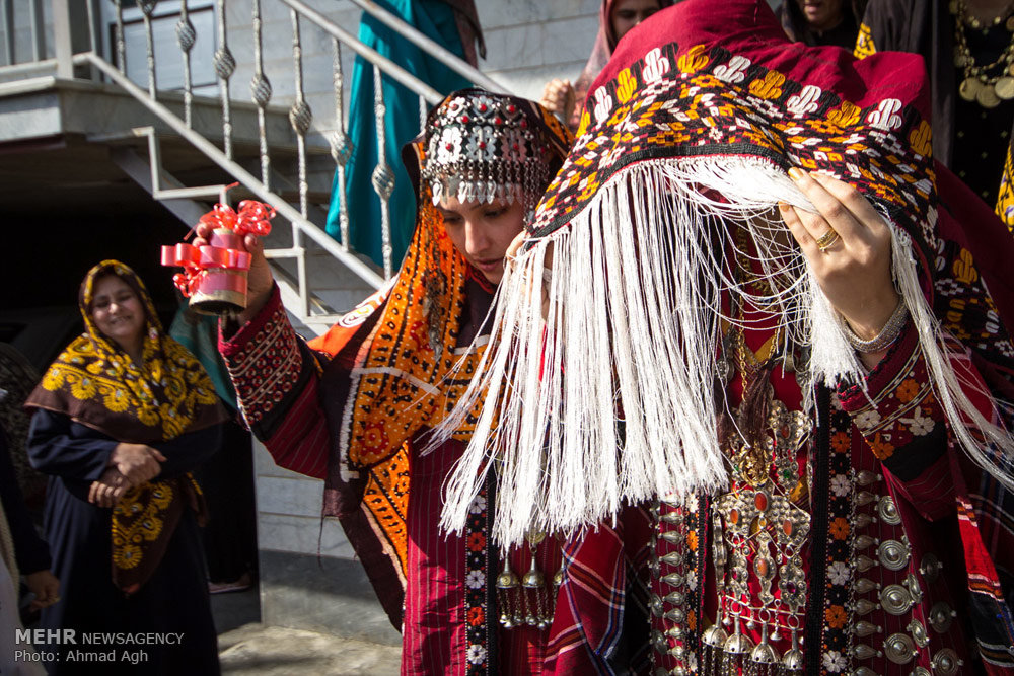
Checking pixel 416,5 against pixel 549,561, the one with less depth is pixel 549,561.
The difference in camera distance, the yellow floral scarf at 132,419 minus pixel 814,430, is 1.60m.
The distance between the lens and pixel 672,129 is 1.70m.
The Euclidean distance from pixel 549,561 to the yellow floral scarf at 132,419 measures 1.70m.
